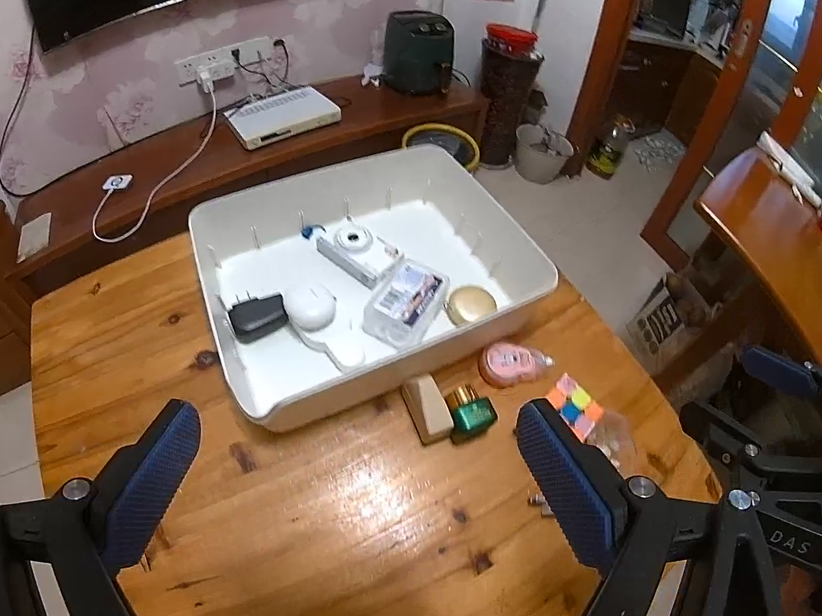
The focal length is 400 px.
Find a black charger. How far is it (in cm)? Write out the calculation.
Position in the image: (256, 317)
Edges: (252, 298), (264, 337)
Apparent span = √((264 - 252)² + (337 - 298)²) = 41 px
Physical span ≈ 4.0 cm
Depth = focal length · physical span / apparent span = 400 · 4.0 / 41 = 39.0 cm
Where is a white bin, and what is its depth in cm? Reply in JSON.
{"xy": [289, 416], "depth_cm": 30.0}
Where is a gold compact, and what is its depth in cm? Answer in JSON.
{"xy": [471, 304], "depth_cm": 40.1}
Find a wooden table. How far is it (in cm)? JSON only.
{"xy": [354, 540], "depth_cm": 28.3}
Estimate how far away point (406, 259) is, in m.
0.42
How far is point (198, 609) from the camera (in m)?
0.24
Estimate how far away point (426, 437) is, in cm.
31.7
